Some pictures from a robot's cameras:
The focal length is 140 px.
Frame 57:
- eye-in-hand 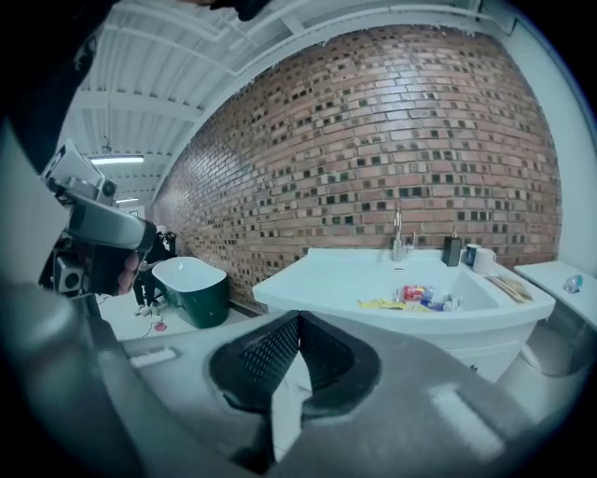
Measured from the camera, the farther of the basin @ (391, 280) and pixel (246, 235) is pixel (246, 235).
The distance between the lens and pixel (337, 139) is 694 millimetres.
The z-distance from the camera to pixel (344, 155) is 697 millimetres.
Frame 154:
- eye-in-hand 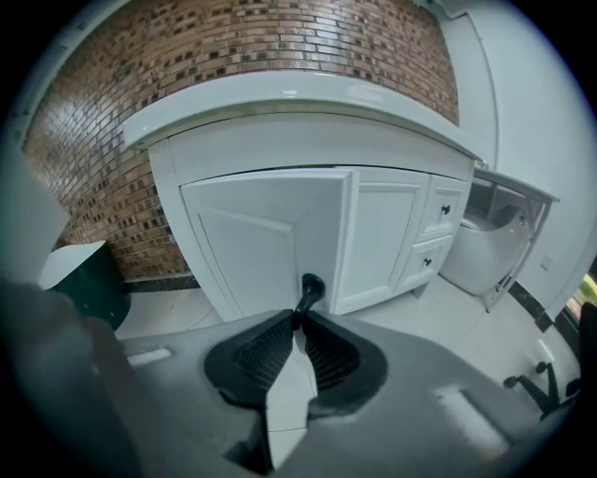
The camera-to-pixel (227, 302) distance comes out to 344 millimetres.
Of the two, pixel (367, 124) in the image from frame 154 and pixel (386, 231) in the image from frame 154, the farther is pixel (386, 231) in the image from frame 154.
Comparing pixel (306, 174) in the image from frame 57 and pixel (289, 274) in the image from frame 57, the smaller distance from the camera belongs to pixel (289, 274) in the image from frame 57.
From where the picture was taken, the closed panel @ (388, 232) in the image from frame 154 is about 333 millimetres away.
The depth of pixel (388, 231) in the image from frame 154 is 331 millimetres.
